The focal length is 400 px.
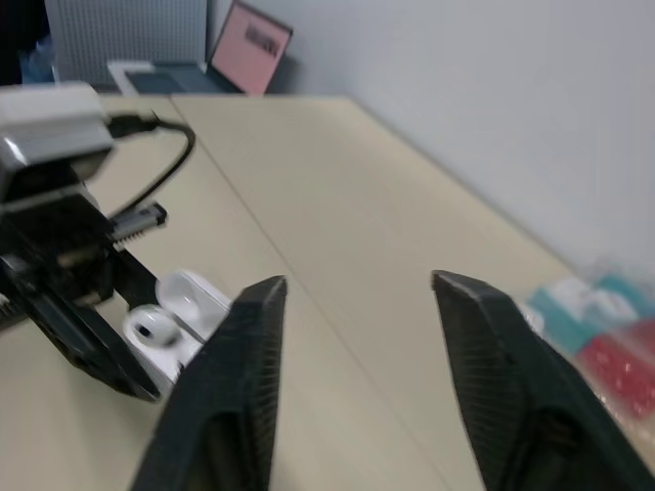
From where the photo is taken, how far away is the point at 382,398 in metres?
0.326

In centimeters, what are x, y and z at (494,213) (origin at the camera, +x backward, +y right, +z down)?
(-64.8, 26.8, -5.3)

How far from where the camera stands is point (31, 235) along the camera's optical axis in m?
0.169

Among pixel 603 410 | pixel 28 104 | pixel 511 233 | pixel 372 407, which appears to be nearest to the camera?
pixel 603 410

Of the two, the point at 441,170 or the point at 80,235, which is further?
the point at 441,170

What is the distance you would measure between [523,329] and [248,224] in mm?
409

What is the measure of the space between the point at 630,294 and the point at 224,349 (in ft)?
1.746

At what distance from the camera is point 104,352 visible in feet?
0.559

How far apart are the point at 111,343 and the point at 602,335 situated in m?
0.435

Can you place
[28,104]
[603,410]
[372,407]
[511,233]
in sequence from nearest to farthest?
[603,410], [28,104], [372,407], [511,233]

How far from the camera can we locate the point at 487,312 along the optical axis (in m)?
0.073

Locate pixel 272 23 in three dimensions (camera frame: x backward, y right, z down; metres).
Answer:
(-0.981, -0.140, -0.550)

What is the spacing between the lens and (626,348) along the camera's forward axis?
0.385 metres

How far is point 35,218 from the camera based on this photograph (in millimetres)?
173

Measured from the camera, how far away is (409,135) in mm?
805

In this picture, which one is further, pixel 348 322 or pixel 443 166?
pixel 443 166

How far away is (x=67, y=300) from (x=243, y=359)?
14.8cm

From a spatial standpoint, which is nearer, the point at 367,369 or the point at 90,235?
the point at 90,235

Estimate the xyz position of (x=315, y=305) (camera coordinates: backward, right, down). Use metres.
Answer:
(-0.393, -0.013, 0.058)

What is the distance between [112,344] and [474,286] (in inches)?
6.15

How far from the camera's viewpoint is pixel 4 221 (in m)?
0.167

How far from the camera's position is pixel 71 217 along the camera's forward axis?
0.601 ft

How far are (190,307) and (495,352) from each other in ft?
0.520
